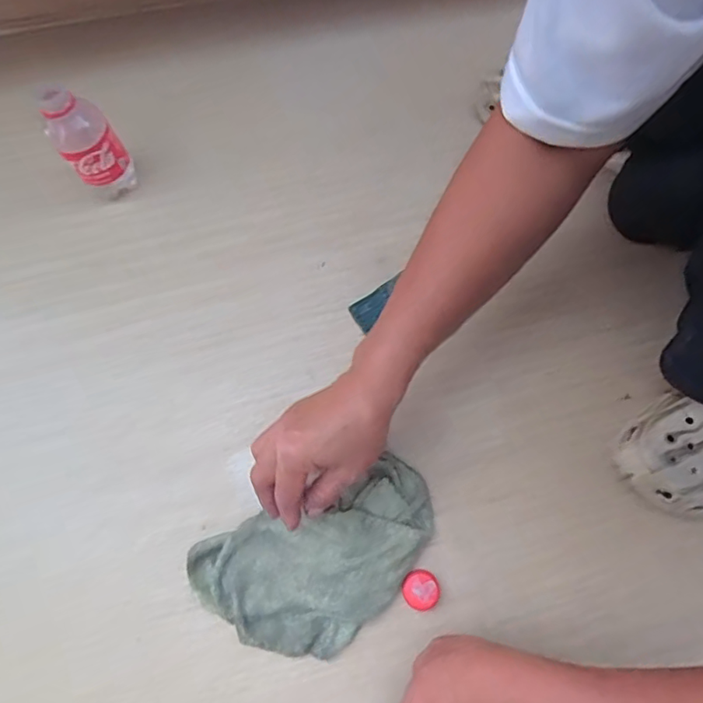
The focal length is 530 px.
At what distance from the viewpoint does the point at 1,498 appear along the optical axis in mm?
465

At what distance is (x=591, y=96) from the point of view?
275 mm

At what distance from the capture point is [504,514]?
1.481 feet

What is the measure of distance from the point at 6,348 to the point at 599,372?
55.5 centimetres

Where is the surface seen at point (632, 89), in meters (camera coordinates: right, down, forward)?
(0.142, -0.133, 0.266)

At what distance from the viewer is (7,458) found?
0.477 m

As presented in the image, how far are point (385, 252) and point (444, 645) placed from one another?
344 millimetres

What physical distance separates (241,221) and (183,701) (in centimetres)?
42.5

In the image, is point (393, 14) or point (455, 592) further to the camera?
point (393, 14)

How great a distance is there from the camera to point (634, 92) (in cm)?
26.8

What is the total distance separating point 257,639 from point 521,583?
0.216m

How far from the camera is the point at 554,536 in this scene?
44.5 cm

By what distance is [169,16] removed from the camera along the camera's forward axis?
64.7cm

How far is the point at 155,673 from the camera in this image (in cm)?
42.8

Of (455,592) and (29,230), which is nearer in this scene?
(455,592)

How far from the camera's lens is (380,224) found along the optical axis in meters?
0.541

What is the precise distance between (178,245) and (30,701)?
40.8 cm

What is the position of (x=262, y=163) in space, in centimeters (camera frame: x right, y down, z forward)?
(-9.4, -19.9, 56.2)

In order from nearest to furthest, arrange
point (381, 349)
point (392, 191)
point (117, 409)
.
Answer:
point (381, 349) → point (117, 409) → point (392, 191)

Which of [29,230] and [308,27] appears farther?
[308,27]

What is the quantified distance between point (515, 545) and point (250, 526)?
0.221 metres

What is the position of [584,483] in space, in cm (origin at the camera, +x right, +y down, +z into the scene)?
(20.1, 11.4, 45.8)

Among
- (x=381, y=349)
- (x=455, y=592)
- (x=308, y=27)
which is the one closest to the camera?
(x=381, y=349)
